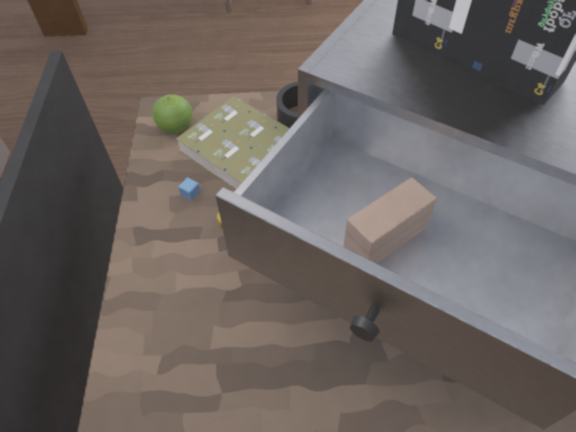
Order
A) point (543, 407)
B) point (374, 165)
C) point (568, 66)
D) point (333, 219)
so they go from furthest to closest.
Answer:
1. point (374, 165)
2. point (333, 219)
3. point (568, 66)
4. point (543, 407)

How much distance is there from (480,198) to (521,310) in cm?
14.6

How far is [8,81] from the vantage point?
6.705ft

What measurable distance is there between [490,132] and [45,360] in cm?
69.6

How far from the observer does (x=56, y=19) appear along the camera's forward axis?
84.91 inches

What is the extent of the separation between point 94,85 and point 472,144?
1.863 m

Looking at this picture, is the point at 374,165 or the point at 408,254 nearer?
the point at 408,254

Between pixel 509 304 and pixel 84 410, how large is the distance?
1.678 ft

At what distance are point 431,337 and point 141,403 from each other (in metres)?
0.372

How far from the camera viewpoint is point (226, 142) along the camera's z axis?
831mm

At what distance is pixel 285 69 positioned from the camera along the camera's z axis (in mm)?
2058

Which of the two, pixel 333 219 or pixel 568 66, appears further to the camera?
pixel 333 219

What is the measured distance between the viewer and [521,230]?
1.893 feet

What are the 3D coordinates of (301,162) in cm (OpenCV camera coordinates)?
(1.7, -6.6, 61.2)

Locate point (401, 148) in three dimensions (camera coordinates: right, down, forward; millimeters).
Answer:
(141, -83, 614)

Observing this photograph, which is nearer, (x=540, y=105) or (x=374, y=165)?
(x=540, y=105)

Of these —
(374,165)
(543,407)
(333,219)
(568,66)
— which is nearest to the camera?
(543,407)

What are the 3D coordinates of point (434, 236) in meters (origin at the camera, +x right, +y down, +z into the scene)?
(0.170, 0.023, 0.575)

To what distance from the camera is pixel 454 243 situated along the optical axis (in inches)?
22.38

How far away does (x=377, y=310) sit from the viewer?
0.457 meters

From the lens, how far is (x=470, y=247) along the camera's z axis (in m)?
0.564

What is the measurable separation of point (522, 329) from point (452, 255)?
10.5 cm

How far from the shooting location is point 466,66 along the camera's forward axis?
21.70 inches
